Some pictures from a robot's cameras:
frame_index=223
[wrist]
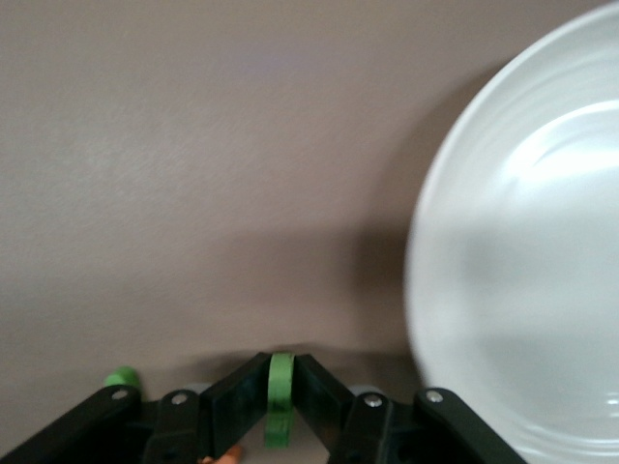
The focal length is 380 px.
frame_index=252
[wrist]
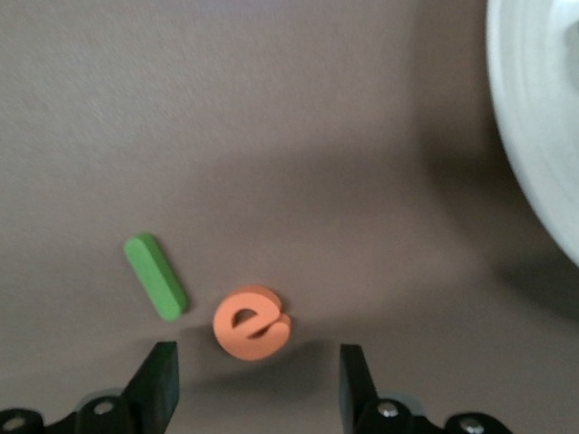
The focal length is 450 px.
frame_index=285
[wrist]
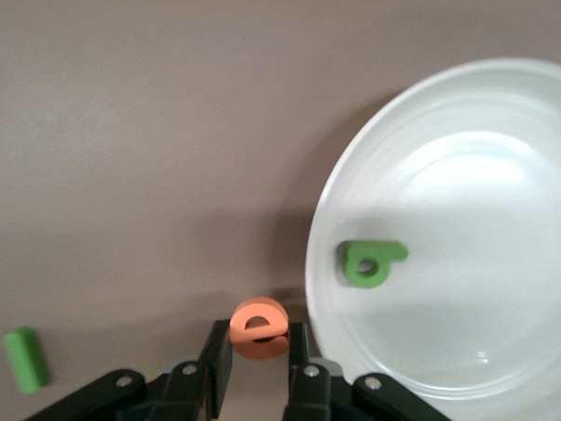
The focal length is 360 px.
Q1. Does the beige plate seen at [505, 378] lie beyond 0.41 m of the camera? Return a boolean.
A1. False

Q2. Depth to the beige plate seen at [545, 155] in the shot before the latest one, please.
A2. 0.144 m

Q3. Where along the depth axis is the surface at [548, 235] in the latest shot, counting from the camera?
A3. 0.194 m

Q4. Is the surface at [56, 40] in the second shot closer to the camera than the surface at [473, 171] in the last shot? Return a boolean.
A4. True

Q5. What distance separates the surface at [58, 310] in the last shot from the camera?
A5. 0.183 m

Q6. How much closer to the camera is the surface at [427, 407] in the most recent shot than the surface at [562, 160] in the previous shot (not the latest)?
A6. 0.048 m

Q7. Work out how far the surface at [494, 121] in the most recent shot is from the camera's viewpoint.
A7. 0.181 m

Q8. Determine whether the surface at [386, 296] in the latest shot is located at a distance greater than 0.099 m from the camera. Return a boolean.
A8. True

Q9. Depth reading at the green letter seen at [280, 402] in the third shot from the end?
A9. 0.136 m

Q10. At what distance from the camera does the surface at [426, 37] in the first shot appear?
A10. 0.153 m

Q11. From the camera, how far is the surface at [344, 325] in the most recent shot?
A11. 0.191 m

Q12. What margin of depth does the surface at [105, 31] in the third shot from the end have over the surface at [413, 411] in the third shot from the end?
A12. 0.042 m

